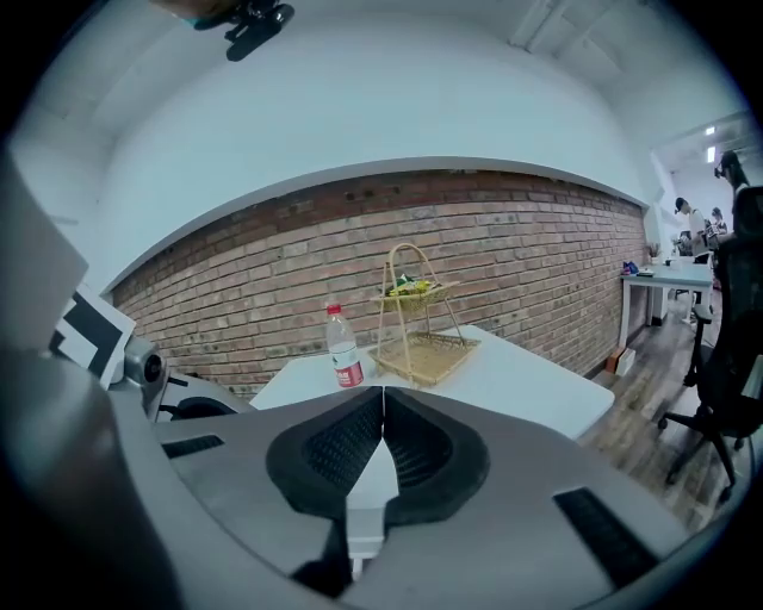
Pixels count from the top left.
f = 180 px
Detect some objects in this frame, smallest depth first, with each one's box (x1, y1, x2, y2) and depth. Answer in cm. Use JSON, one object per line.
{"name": "plastic bottle", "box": [327, 304, 364, 388], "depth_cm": 39.1}
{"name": "two-tier wicker basket", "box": [368, 243, 479, 386], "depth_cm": 47.3}

